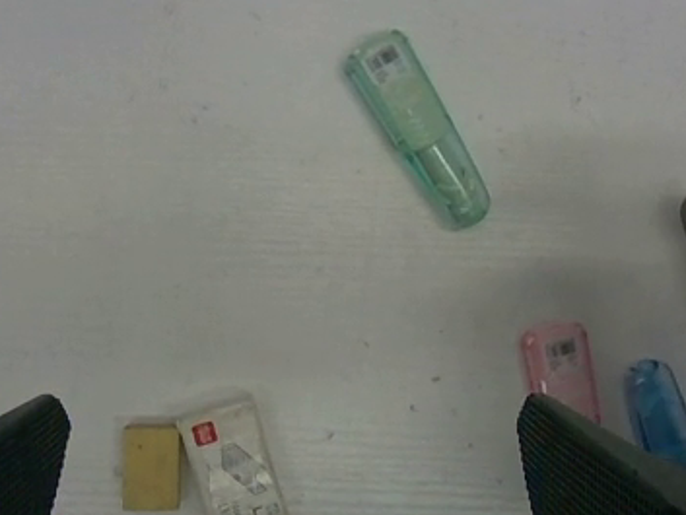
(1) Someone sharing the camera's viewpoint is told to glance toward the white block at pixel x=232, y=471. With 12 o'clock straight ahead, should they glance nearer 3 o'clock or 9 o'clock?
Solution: 9 o'clock
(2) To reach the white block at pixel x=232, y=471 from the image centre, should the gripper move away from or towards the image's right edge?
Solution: away from
